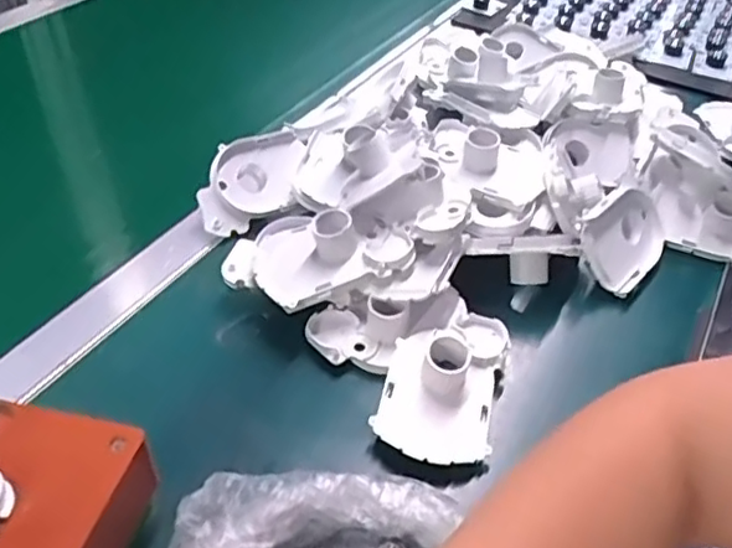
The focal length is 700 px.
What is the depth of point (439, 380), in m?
0.41
